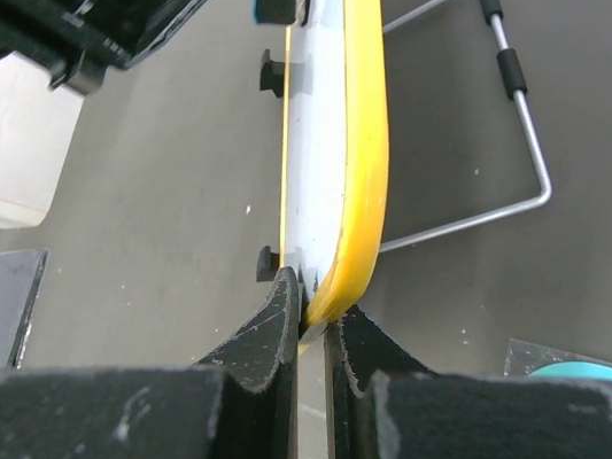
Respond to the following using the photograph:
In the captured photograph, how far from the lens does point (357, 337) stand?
94 millimetres

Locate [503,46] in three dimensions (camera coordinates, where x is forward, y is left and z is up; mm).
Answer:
(239, -109, 101)

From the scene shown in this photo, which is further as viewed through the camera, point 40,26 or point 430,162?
point 430,162

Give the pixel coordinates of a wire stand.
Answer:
[523,113]

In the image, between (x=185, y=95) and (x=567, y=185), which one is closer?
(x=567, y=185)

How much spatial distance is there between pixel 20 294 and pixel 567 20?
567mm

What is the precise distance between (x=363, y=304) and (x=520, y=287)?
8.6 centimetres

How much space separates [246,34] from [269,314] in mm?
356

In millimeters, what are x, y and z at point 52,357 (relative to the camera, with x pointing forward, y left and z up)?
(449, 246, -124)

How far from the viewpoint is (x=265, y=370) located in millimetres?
77

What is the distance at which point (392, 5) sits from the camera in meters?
0.304

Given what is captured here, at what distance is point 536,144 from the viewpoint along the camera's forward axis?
21.7 centimetres

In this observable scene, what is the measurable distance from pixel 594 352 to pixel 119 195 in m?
0.421

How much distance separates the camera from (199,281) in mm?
349

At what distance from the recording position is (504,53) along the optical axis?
9.22 inches

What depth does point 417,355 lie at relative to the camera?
0.752 ft

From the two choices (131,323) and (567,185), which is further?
(131,323)

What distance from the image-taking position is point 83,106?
0.581 metres
